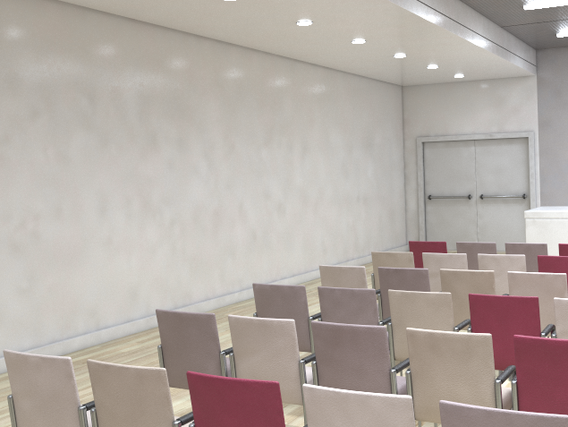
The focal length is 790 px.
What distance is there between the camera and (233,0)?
7885mm

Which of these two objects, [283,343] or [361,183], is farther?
[361,183]

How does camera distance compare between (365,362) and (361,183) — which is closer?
(365,362)

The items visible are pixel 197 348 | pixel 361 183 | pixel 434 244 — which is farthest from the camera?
pixel 361 183

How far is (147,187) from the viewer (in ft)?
29.8

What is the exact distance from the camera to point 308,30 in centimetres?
987

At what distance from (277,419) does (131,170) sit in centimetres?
596

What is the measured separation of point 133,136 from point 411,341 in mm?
5409

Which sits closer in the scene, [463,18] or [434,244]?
[434,244]

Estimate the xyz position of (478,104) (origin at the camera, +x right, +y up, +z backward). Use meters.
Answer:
(3.95, 2.22, -16.16)

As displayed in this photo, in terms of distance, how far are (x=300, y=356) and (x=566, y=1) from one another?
6626 mm

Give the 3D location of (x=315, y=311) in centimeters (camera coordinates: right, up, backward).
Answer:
(38, -121, -990)

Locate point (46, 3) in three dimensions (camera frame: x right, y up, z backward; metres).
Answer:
(-2.33, 2.07, -7.66)

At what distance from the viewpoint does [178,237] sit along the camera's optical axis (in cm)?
964

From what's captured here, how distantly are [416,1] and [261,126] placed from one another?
326cm

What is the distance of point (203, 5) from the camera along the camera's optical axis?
322 inches

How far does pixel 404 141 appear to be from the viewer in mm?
16926

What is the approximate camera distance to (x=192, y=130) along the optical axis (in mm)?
9902

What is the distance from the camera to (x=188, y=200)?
9825 mm

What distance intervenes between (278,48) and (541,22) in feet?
14.6

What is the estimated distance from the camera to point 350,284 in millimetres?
7070

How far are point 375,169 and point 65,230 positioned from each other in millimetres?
8580

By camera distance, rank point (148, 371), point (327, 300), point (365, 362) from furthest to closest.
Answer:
point (327, 300) → point (365, 362) → point (148, 371)
